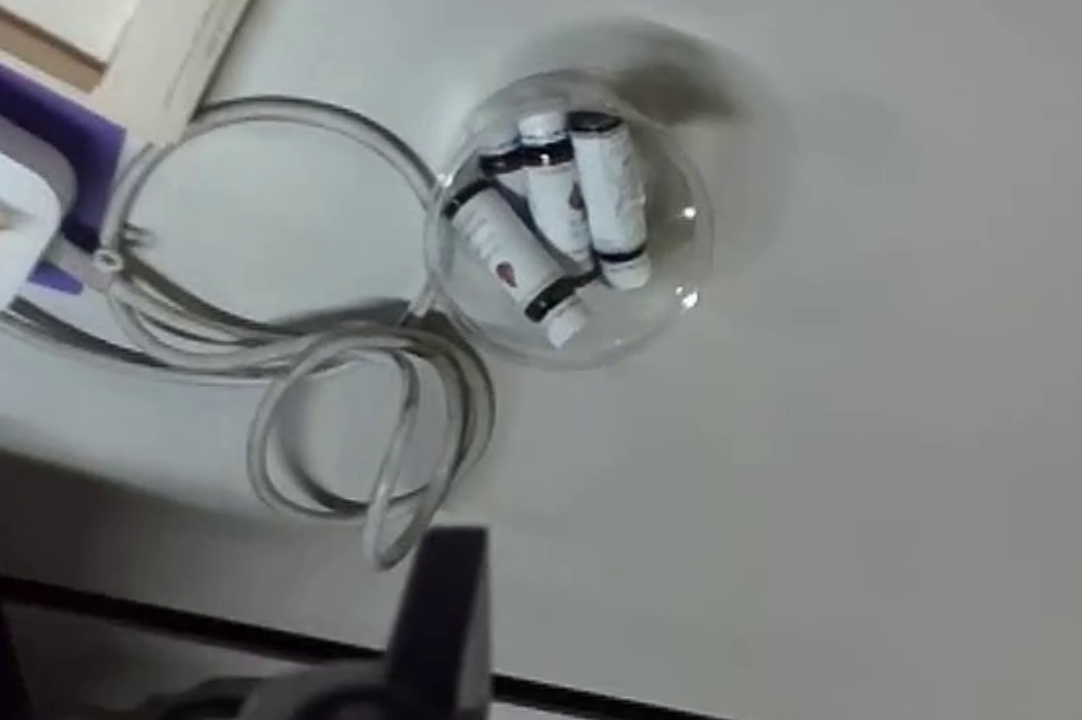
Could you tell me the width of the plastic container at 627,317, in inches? 5 in
